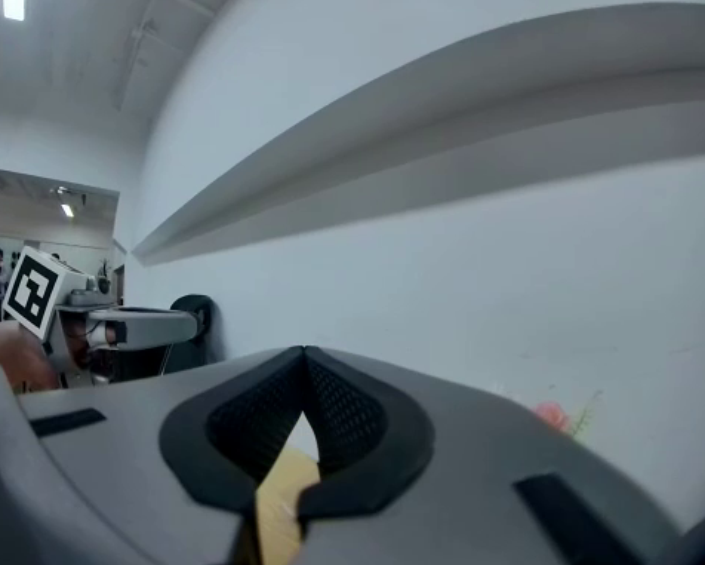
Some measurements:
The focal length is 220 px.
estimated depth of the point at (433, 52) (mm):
193
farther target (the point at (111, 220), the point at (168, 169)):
point at (111, 220)
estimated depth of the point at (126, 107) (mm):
1146
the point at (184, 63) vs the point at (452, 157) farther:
point at (184, 63)
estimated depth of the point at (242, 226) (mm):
677
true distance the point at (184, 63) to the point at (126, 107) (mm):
1032
